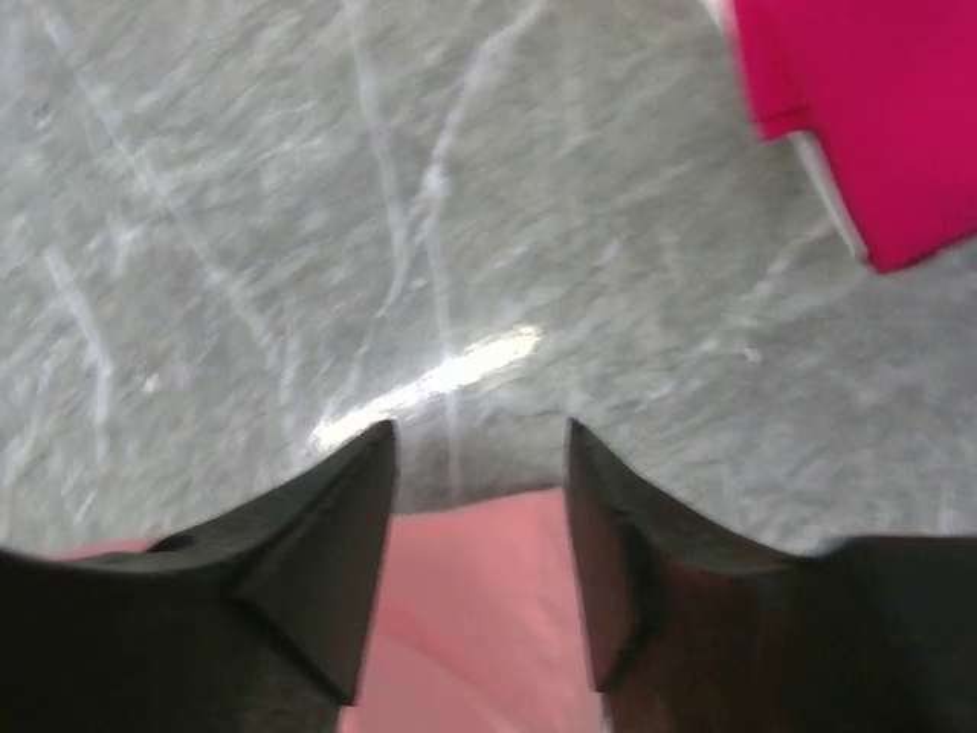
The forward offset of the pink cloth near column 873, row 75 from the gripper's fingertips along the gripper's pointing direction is 12.5 centimetres.
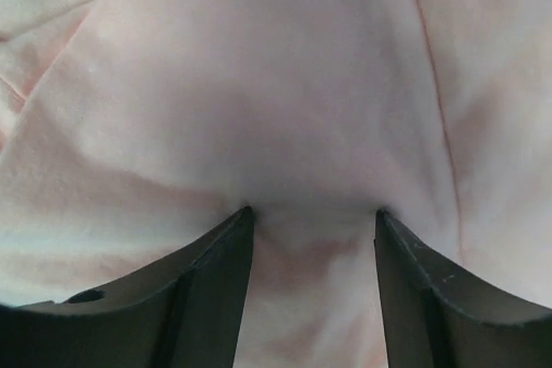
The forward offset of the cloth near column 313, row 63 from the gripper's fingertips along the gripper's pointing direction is 2.5 centimetres.
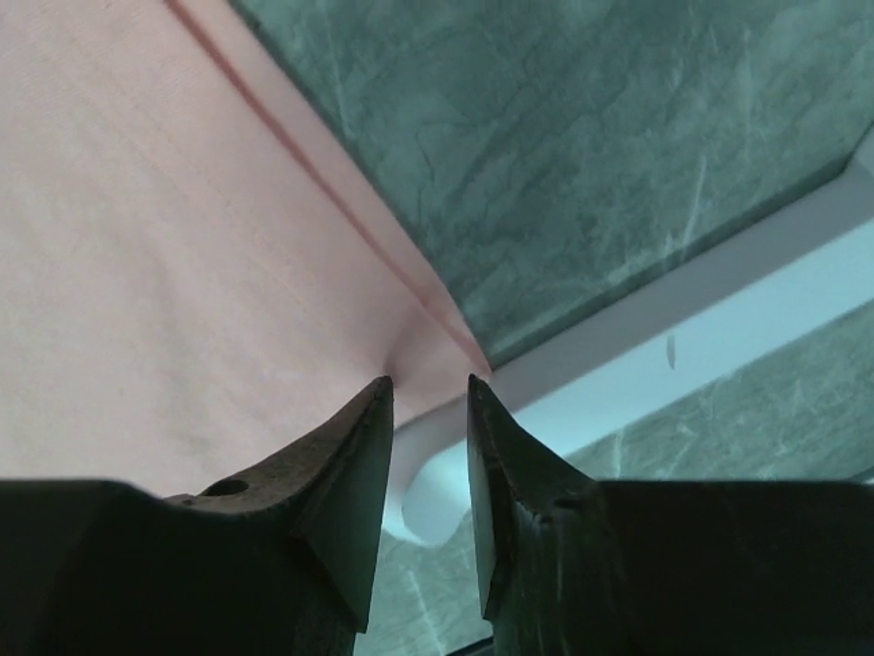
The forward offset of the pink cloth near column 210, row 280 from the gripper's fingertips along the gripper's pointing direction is 1.1 centimetres.
